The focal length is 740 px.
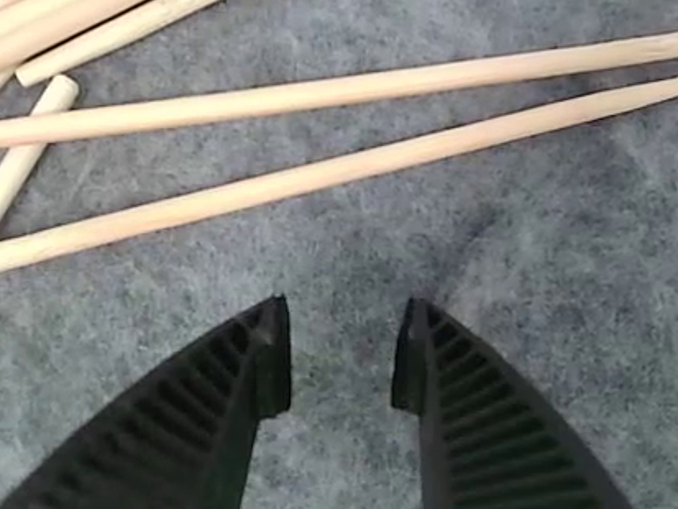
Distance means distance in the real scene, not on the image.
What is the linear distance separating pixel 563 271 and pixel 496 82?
0.04 m

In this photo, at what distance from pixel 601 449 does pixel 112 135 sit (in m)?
0.12

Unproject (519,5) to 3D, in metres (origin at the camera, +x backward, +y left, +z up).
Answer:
(-0.164, -0.040, 0.055)

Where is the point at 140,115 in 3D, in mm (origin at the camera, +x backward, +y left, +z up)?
(-151, 41, 28)

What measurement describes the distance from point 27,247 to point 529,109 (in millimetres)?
109

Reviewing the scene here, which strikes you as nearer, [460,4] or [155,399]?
[155,399]

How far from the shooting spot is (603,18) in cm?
16.6

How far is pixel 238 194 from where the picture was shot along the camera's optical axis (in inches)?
6.00

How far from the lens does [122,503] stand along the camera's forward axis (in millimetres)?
85

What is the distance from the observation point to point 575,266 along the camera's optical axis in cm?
16.3

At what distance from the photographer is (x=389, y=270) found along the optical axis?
160mm

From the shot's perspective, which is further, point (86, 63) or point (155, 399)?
point (86, 63)

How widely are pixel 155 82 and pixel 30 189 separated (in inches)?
1.32

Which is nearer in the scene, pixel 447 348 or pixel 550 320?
pixel 447 348

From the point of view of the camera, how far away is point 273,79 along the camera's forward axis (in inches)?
6.23

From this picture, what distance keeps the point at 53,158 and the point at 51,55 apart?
0.069ft

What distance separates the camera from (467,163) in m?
0.16

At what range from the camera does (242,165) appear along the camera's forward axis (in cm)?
15.7

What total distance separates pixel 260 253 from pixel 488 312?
0.05 meters

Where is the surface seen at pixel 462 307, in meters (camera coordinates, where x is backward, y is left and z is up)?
(-0.160, -0.026, -0.011)

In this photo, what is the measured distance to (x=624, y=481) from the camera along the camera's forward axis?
6.44 inches
